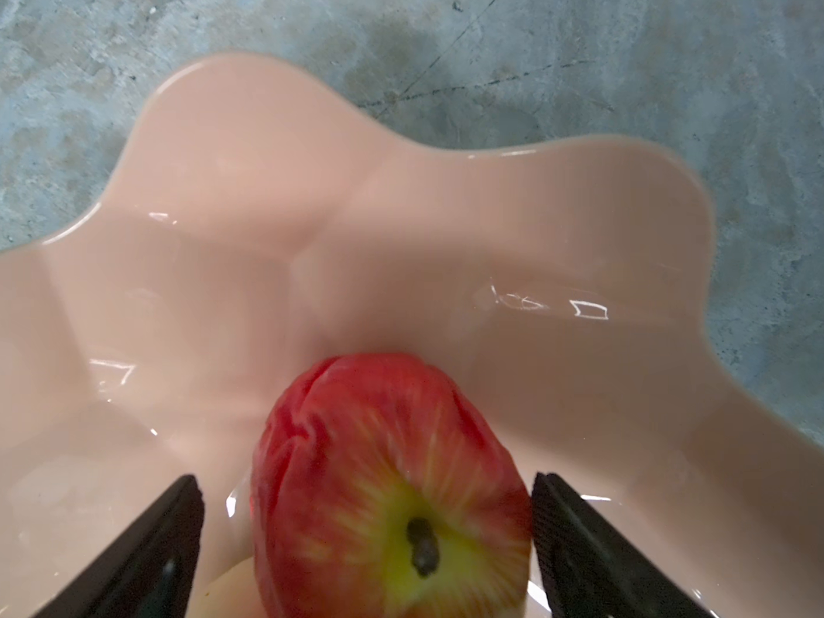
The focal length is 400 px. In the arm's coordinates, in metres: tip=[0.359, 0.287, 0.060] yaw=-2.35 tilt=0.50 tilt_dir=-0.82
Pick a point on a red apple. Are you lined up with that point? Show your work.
Red apple: at (383, 473)
Going straight down, the gripper lands at: (361, 496)
Gap right in the picture ≈ 0.004 m
Gap up in the picture ≈ 0.013 m
Picture right, in the arm's axes = (cos(yaw), sin(yaw)) = (cos(-2.35), sin(-2.35)) = (-0.703, -0.711)
Picture up, in the arm's axes = (-sin(yaw), cos(yaw)) = (0.711, -0.703)
Move = gap right · picture right + gap up · picture up = 0.004 · (-0.703, -0.711) + 0.013 · (0.711, -0.703) = (0.006, -0.012) m
New position = tip + move = (0.359, 0.287) + (0.006, -0.012) = (0.365, 0.275) m
Length of the move = √(0.006² + (-0.012)²) = 0.013 m
Lined up (within 0.02 m)? 0.013 < 0.02, so yes
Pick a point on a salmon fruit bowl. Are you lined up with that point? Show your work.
Salmon fruit bowl: at (213, 230)
Going straight down, the gripper lands at: (361, 496)
Gap right in the picture ≈ -0.039 m
Gap up in the picture ≈ 0.060 m
Picture right, in the arm's axes = (cos(yaw), sin(yaw)) = (cos(-2.35), sin(-2.35)) = (-0.703, -0.711)
Picture up, in the arm's axes = (-sin(yaw), cos(yaw)) = (0.711, -0.703)
Move = gap right · picture right + gap up · picture up = -0.039 · (-0.703, -0.711) + 0.060 · (0.711, -0.703) = (0.070, -0.014) m
New position = tip + move = (0.359, 0.287) + (0.070, -0.014) = (0.429, 0.273) m
Length of the move = √(0.070² + (-0.014)²) = 0.071 m
Lined up (within 0.02 m)? 0.071 ≥ 0.02, so no
